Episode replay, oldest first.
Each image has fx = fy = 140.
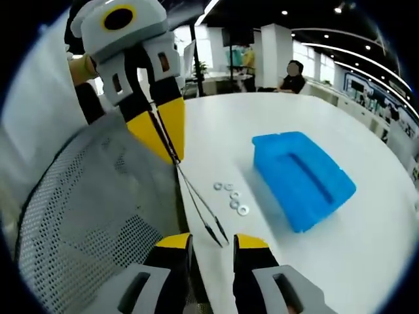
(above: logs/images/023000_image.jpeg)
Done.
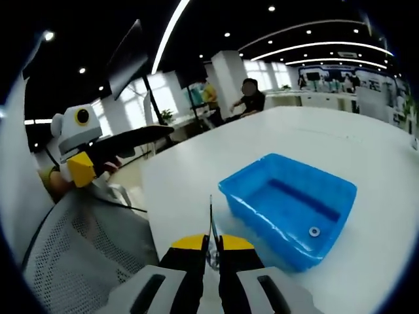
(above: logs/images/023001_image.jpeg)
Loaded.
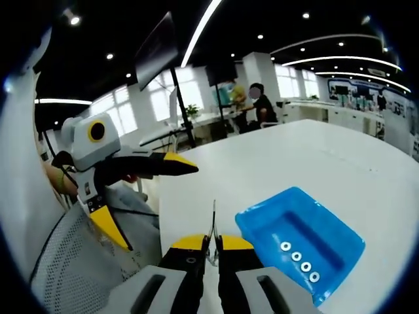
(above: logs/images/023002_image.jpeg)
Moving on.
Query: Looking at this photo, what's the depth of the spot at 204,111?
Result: approx. 410.0 cm
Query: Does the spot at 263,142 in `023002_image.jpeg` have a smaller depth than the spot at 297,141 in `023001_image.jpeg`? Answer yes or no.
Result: no
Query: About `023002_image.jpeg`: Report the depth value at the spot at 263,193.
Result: approx. 29.2 cm
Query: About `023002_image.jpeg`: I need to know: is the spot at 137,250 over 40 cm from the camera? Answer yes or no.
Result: no
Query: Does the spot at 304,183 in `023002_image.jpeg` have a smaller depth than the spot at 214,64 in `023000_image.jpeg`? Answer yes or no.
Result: yes
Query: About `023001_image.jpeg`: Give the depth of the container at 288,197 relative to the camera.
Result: approx. 19.7 cm
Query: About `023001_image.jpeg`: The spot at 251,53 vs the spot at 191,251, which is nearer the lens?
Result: the spot at 191,251
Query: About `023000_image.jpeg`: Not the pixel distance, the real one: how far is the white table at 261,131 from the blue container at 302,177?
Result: approx. 18.2 cm
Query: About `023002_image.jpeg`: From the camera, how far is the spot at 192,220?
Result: approx. 26.6 cm
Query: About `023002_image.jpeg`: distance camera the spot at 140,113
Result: approx. 352.8 cm
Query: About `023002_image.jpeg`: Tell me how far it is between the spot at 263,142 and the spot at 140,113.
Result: approx. 407.5 cm
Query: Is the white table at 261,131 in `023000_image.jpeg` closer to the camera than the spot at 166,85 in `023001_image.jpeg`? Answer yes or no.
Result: yes
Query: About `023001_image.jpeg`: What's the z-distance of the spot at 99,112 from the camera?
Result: approx. 283.7 cm
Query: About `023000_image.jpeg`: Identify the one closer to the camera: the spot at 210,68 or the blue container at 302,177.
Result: the blue container at 302,177
